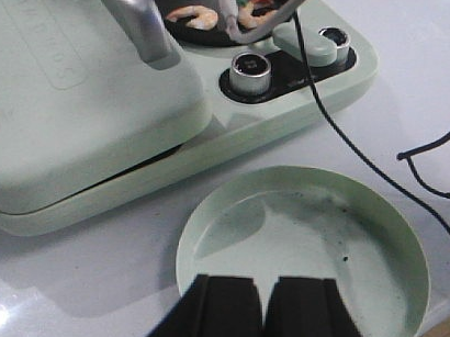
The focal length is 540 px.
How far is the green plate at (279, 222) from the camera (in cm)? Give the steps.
Real span ≈ 18.3 cm
Opposite edges: (196, 210), (428, 293)
Span in the image = √((428 − 196)² + (293 − 210)²) = 246 px
Depth = focal length × real span ÷ span in the image = 540 × 18.3 ÷ 246 = 40.2 cm
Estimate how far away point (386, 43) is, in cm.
60.2
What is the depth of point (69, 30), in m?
0.396
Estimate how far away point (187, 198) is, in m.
0.445
